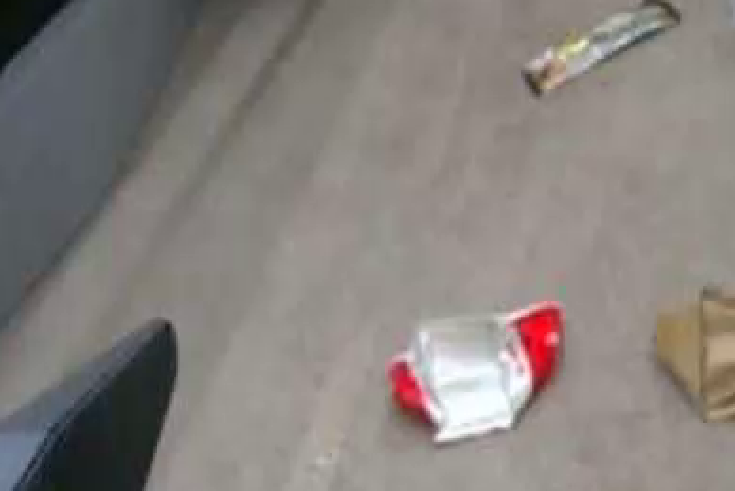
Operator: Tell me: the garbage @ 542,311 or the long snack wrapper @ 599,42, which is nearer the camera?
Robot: garbage
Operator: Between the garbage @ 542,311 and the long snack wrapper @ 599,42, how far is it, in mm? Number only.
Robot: 440
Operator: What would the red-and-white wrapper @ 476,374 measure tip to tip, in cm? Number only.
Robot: 14.8
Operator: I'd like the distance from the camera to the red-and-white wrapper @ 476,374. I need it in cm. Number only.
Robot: 80.2
